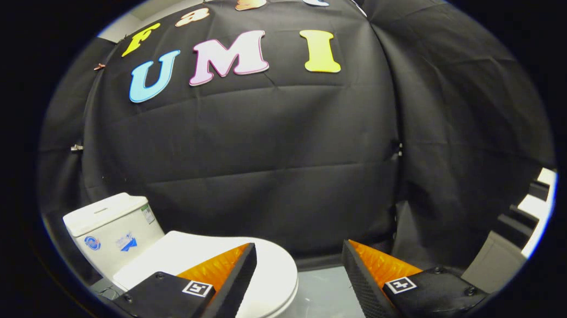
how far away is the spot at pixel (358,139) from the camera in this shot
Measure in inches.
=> The camera is 28.7 in from the spot at pixel (358,139).
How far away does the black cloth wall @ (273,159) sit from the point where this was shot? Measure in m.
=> I'd say 0.711 m.
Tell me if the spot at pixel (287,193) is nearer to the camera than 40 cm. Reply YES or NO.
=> NO
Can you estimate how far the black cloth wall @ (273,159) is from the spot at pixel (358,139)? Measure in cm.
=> Straight line: 37.9 cm.
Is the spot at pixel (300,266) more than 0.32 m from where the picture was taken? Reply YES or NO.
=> YES
